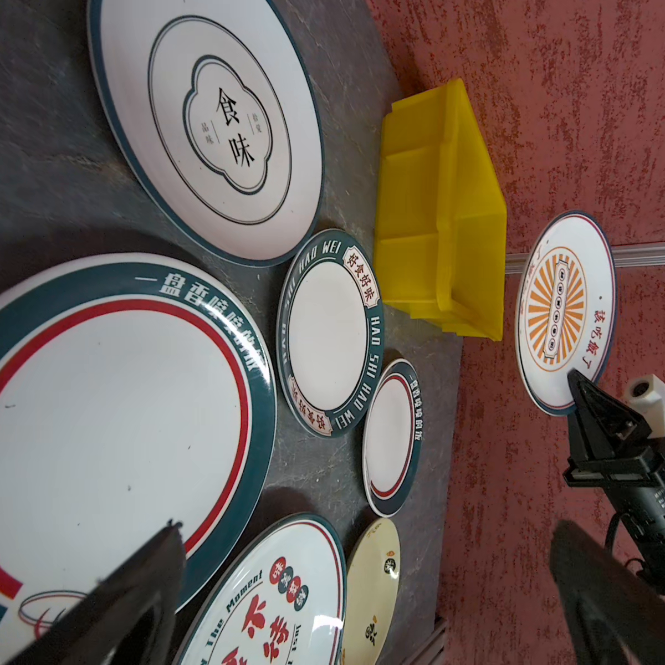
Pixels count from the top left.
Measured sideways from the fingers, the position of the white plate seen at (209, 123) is 9.7 cm left.
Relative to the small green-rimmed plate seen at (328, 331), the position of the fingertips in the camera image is lower.
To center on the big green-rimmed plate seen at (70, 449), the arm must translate left.
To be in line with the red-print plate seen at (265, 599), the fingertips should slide 7.6 cm left.
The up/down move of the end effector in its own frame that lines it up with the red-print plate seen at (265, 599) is 21.3 cm down.
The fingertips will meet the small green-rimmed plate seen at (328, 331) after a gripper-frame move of 3.4 cm left, 7.4 cm down and 26.0 cm forward.
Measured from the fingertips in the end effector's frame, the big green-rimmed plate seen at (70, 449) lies 13.6 cm left, 3.6 cm down and 7.2 cm forward.
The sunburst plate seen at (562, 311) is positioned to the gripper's right.
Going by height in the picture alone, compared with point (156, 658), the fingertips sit higher.
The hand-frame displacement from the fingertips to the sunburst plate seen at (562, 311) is 19.7 cm right, 6.2 cm down and 27.5 cm forward.
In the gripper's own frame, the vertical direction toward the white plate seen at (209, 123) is up.
